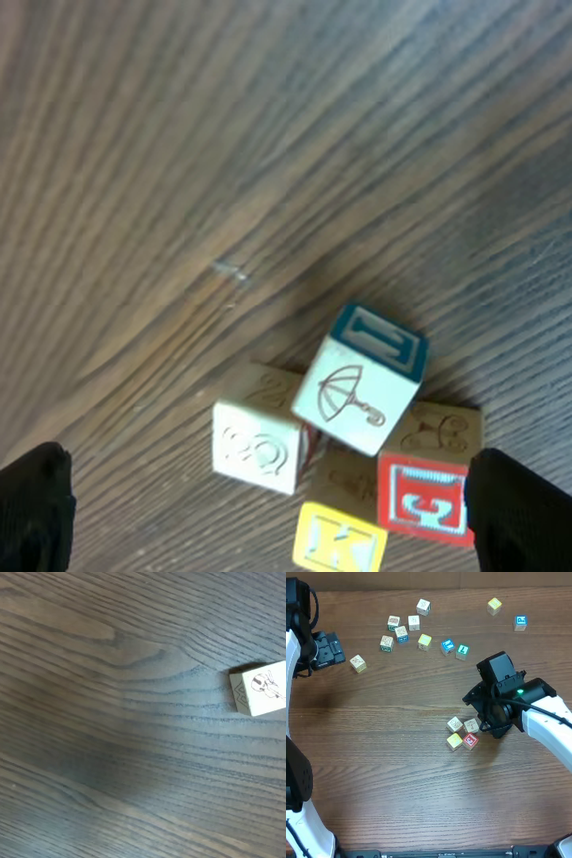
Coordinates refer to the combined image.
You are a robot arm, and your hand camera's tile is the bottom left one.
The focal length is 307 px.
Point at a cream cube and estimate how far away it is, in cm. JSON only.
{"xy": [262, 688], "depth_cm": 20.3}
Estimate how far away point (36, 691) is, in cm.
23.7
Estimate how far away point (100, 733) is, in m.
0.242
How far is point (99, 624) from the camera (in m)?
0.227
